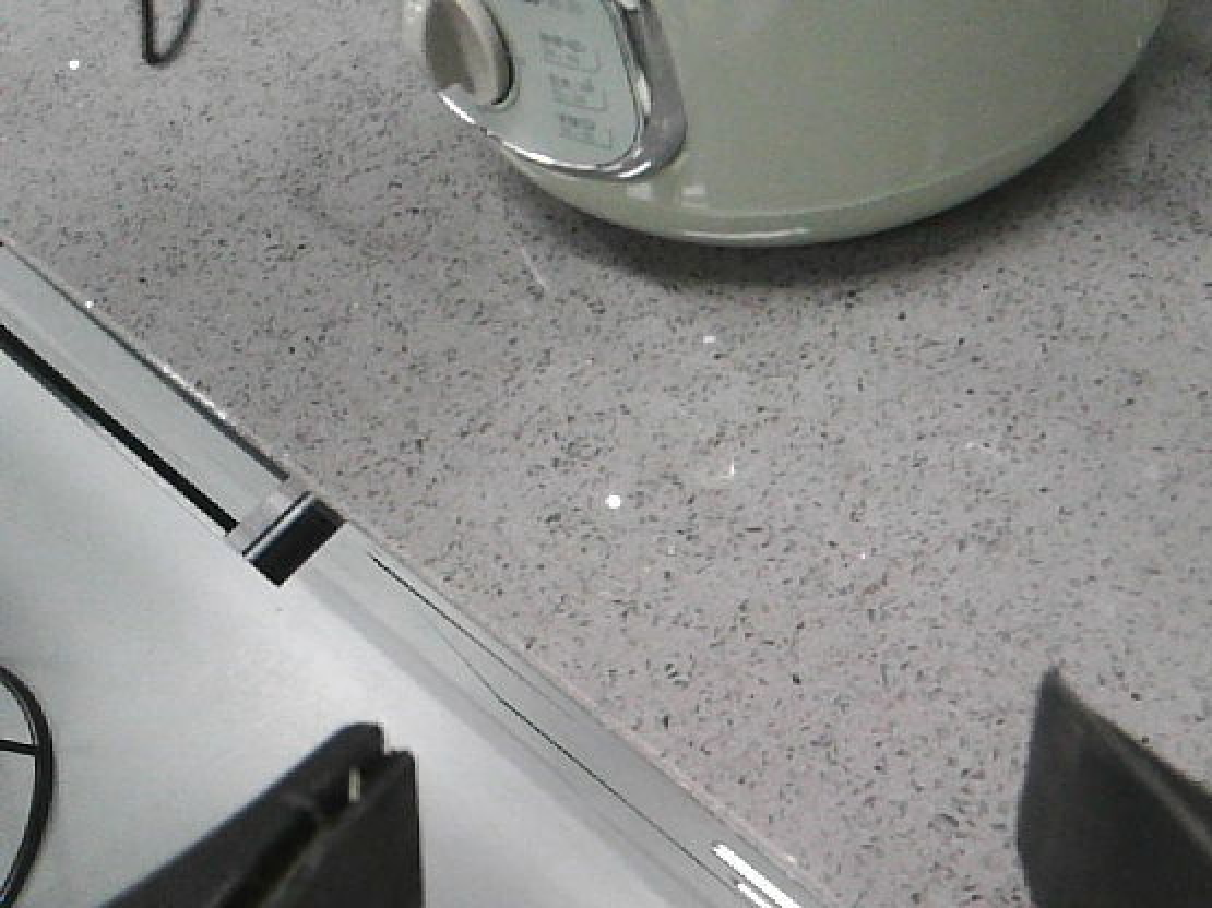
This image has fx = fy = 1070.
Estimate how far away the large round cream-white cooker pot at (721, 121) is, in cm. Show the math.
Actual span ≈ 18.1 cm
Edges: (470, 122), (1082, 122)
Apparent span = 1082 - 470 = 612 px
Depth = focal length × actual span / apparent span = 1070 × 18.1 / 612 = 31.6 cm
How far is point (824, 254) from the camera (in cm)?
34.7
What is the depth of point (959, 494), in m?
0.296
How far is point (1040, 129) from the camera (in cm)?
31.1
